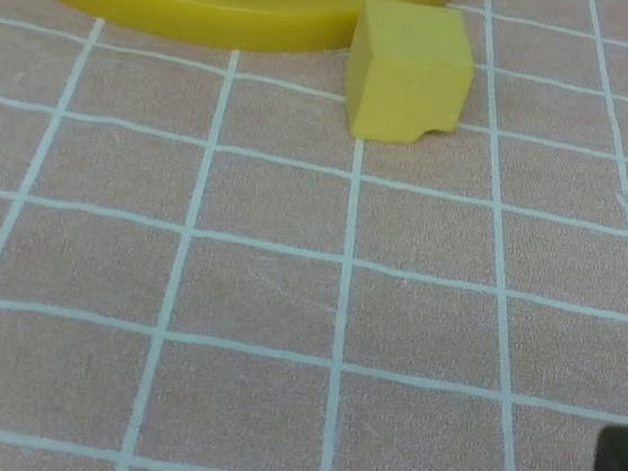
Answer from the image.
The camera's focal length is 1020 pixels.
Taking depth into account, the spot at pixel <457, 435> and the spot at pixel <120, 146> are fourteen centimetres apart.
Comparing how far the spot at pixel <70, 183> and the spot at pixel <165, 15> are from the camera, the farther is the spot at pixel <165, 15>.
From the viewpoint of this photo, the spot at pixel <297, 460> is twenty-six centimetres away.
Along the camera's viewing axis, the spot at pixel <457, 435> is twenty-eight centimetres out.
Taking depth into account, the spot at pixel <297, 460> and the spot at pixel <45, 157> are thirteen centimetres apart.
As the crow flies, the spot at pixel <165, 15> to the spot at pixel <120, 191> is eight centimetres.
The spot at pixel <120, 191> sits thirty-one centimetres from the camera.
